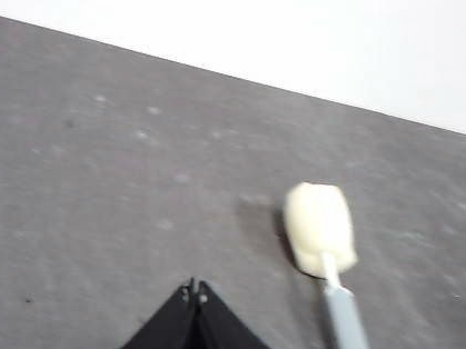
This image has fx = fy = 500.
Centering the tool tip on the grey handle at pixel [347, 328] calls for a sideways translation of 4.3 in right.
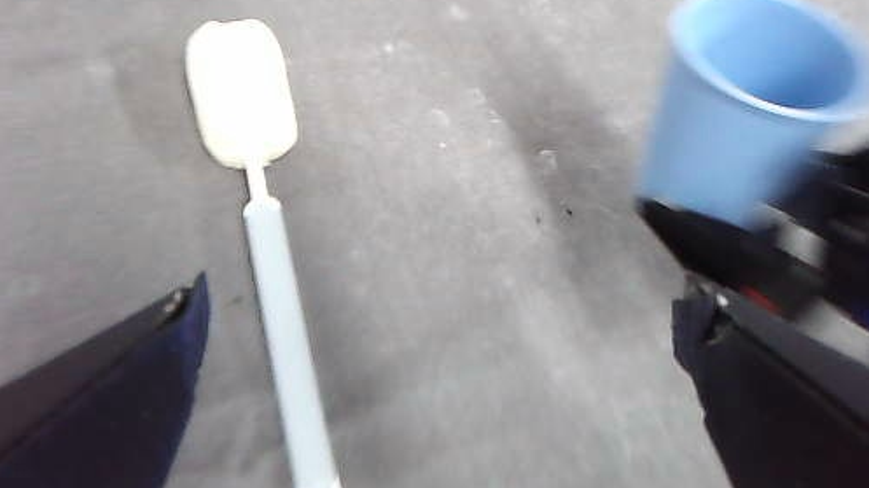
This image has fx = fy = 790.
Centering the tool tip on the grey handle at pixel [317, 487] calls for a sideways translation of 2.2 in left.
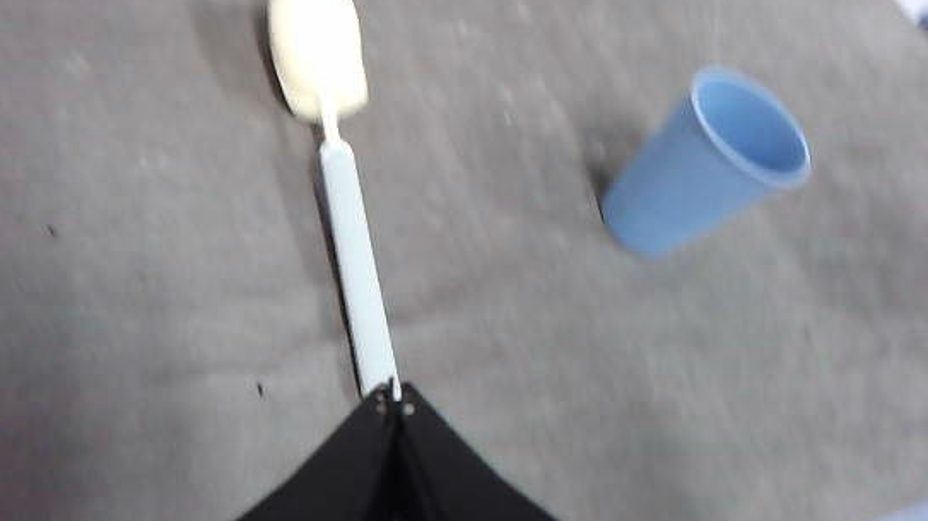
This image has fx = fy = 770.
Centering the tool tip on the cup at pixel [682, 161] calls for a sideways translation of 6.4 in right.
